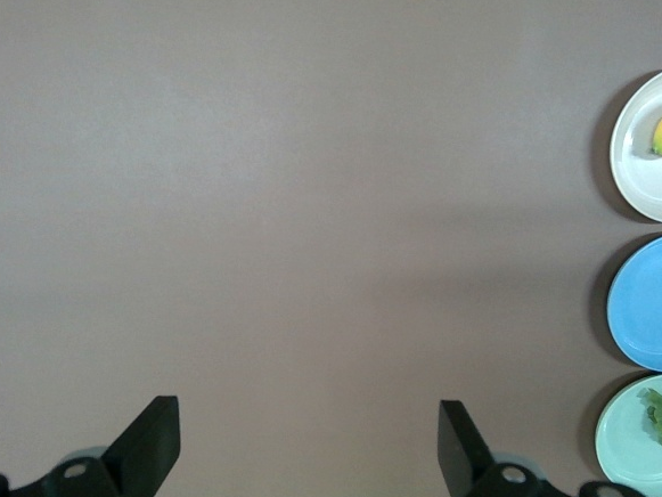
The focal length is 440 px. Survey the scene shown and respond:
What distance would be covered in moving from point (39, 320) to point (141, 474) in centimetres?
61.4

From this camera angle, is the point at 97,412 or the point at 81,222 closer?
the point at 81,222

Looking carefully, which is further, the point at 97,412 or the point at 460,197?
the point at 97,412

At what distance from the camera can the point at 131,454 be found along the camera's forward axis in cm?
11.8

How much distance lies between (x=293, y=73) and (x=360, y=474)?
0.577 m

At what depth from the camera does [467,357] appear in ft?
2.044

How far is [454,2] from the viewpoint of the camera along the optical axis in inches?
21.44

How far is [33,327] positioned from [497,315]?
0.654m

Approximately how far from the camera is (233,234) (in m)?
0.597

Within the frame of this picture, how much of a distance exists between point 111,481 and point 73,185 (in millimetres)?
579

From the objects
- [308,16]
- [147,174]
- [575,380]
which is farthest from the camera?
[575,380]

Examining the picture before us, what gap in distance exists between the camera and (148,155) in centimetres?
58.1

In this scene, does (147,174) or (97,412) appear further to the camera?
(97,412)

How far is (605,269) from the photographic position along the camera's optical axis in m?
0.599

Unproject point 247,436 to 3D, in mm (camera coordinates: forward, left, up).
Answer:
(647, 123, -277)

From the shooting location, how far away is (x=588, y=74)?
55.6cm

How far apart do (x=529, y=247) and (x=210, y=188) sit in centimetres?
43.7

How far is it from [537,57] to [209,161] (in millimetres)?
440

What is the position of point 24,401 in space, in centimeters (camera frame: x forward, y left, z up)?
(64.4, 44.9, -22.4)

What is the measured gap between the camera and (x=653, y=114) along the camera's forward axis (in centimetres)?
55.2

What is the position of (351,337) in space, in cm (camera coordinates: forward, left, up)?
(62.0, -2.9, -12.6)

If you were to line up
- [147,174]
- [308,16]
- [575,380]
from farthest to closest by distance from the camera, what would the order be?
[575,380], [147,174], [308,16]

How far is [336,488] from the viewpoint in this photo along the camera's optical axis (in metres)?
0.660
